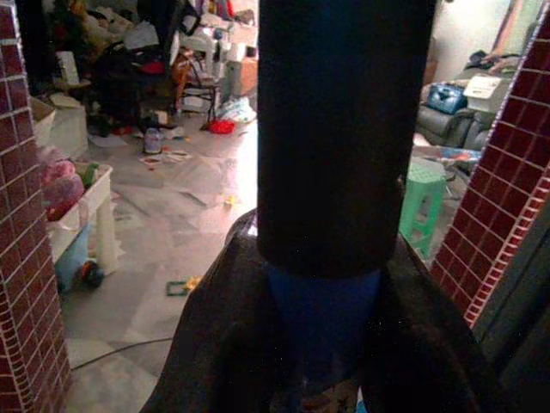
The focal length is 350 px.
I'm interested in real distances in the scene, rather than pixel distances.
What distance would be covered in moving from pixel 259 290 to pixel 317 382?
0.077 ft

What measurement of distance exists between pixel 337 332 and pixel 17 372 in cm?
79.9

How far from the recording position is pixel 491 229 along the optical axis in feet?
2.33

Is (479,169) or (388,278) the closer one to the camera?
(388,278)

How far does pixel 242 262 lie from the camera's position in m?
0.07

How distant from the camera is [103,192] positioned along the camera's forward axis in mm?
1110

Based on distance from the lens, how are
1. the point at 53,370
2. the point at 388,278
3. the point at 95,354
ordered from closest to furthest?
the point at 388,278
the point at 53,370
the point at 95,354

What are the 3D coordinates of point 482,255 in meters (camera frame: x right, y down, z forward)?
(0.425, 0.109, 0.725)

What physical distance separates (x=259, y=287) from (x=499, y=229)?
76.6cm

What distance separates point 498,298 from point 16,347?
0.91m

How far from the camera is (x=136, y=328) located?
108.6 centimetres

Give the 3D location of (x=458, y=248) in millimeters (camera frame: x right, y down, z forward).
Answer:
(412, 104, 796)

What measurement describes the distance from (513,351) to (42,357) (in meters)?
1.00

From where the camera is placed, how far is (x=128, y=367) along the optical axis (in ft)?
3.18

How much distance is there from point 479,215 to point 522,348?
0.30m

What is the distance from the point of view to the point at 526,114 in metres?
0.66

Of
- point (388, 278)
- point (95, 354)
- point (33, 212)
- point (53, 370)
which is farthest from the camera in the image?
point (95, 354)

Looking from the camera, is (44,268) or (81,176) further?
(81,176)

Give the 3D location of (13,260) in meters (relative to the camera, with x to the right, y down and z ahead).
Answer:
(-0.434, 0.096, 0.580)

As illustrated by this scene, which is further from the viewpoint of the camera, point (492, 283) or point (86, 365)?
point (86, 365)

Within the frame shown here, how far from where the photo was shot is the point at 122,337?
1.05 m

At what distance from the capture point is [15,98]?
0.55 m

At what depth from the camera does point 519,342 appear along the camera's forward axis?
754 mm
